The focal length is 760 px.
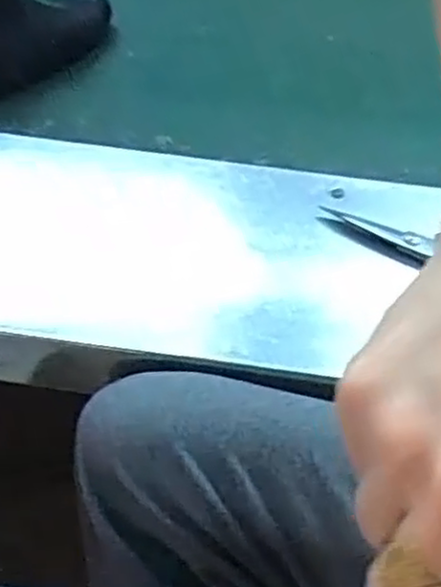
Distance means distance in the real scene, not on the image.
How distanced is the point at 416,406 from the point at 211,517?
322 millimetres

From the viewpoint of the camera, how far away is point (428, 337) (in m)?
0.19

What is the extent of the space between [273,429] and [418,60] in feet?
1.89

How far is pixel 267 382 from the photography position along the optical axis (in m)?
0.52

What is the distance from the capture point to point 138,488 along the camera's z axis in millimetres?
476

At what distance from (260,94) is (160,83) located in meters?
0.11

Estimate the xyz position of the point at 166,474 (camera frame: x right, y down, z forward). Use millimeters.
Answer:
(-33, 113, 472)

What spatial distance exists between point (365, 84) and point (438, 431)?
29.56 inches

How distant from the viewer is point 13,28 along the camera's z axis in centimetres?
80.4

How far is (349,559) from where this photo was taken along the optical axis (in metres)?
0.44

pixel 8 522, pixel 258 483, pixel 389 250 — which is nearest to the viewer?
pixel 258 483

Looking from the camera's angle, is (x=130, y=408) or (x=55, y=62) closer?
(x=130, y=408)

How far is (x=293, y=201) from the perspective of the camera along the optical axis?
2.141ft

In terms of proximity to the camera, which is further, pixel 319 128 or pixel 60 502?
pixel 60 502

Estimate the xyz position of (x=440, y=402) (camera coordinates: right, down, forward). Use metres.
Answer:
(0.052, 0.026, 0.175)

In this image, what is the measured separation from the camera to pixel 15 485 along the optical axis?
101.3 cm

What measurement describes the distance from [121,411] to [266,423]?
0.315 ft

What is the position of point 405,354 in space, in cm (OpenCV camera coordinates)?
(4.7, 1.5, 18.9)

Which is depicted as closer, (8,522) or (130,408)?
(130,408)

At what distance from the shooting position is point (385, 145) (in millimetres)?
790

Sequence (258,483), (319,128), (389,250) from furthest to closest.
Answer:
(319,128) > (389,250) > (258,483)

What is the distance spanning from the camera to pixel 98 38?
2.917ft

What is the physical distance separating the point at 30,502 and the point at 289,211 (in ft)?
1.96
